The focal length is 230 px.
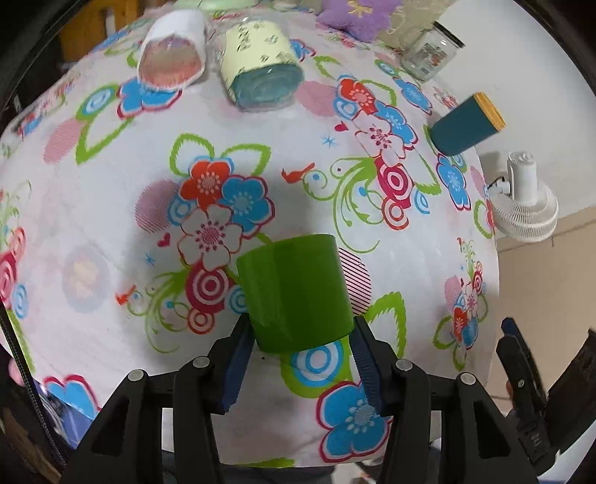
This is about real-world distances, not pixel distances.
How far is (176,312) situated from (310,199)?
12.0 centimetres

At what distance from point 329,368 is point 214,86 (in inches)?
10.12

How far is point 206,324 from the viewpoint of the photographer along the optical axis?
0.412 feet

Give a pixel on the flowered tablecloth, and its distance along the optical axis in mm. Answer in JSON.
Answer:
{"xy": [261, 194], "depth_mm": 152}

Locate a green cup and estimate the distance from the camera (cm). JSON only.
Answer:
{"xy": [294, 294], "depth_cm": 9.1}

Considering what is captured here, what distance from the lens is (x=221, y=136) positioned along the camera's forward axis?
0.496 feet

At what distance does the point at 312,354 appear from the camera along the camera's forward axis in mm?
142

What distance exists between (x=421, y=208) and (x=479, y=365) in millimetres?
216

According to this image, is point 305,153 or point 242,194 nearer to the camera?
point 242,194

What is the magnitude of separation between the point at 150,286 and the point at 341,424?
6.47 inches

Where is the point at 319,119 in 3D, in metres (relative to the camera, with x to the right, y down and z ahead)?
(0.018, -0.131, 0.184)

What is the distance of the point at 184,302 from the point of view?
0.12 meters

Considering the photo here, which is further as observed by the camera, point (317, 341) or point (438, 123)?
point (438, 123)

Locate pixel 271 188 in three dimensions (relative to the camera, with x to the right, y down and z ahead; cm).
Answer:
(-2.0, -5.0, 15.6)

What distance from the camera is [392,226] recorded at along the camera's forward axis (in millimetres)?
184

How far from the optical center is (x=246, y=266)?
0.332 feet

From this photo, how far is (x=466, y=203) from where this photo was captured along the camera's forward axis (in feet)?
0.80

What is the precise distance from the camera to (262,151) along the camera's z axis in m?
0.16

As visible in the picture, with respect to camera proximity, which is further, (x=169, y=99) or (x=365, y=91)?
(x=365, y=91)

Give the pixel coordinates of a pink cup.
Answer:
[171,52]
